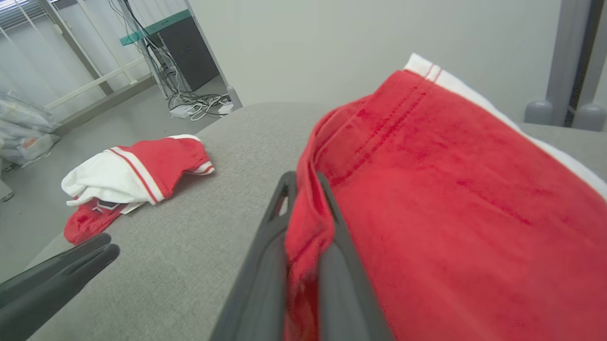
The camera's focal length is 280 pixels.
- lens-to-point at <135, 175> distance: 34 cm
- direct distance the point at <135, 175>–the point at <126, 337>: 19 cm
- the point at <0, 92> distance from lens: 210 cm
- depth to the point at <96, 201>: 35 cm
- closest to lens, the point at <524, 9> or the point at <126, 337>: the point at <126, 337>
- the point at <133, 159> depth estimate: 35 cm
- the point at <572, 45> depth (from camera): 39 cm
